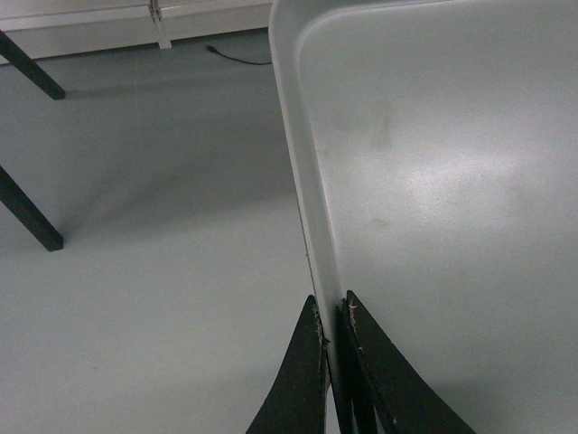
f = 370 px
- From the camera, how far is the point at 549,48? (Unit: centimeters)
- I'd say 12.5 cm.
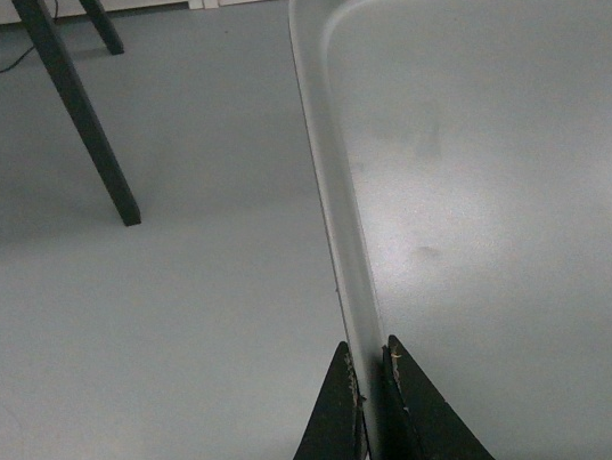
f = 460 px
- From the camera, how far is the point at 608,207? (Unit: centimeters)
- I'd say 11.5 cm.
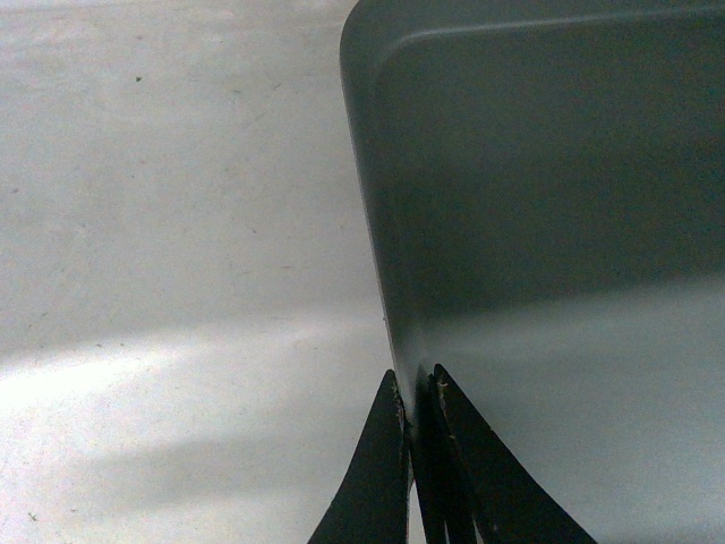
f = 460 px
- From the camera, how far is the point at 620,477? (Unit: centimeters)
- I'd say 9.7 cm.
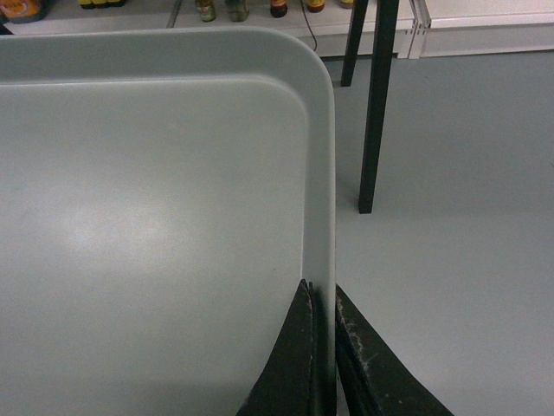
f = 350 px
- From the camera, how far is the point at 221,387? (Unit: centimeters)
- I'd say 9.4 cm.
